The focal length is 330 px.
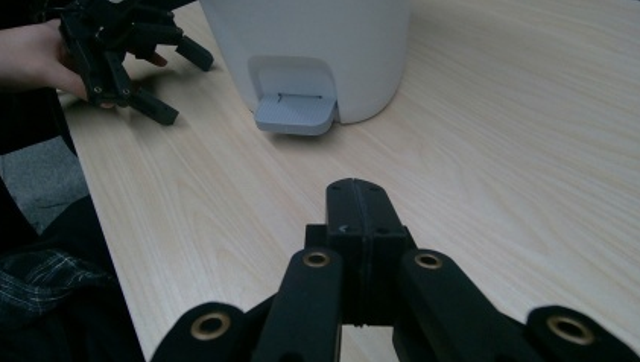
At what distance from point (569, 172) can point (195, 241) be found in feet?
0.93

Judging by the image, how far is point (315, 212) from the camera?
250 mm

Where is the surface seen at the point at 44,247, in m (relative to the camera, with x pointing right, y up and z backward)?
(-0.295, -0.071, -0.350)

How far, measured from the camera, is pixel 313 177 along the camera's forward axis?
27.2cm

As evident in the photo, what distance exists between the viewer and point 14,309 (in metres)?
0.29

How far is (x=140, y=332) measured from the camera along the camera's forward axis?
0.679 feet

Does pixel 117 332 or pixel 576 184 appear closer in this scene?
pixel 576 184

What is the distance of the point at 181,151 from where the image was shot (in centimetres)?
30.9

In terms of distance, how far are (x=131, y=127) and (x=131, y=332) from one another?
20.1 centimetres

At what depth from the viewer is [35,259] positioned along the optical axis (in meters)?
0.32

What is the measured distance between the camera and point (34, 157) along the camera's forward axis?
1.37 m

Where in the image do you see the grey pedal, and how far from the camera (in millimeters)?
[295, 108], 285 millimeters

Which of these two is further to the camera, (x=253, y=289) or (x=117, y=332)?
(x=117, y=332)

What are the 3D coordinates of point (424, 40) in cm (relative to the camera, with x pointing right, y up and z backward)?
(12.1, 16.3, -38.1)

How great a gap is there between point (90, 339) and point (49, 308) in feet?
0.15

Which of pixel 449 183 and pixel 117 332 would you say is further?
pixel 117 332

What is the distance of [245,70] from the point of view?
0.28 m

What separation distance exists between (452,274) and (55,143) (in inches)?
70.20
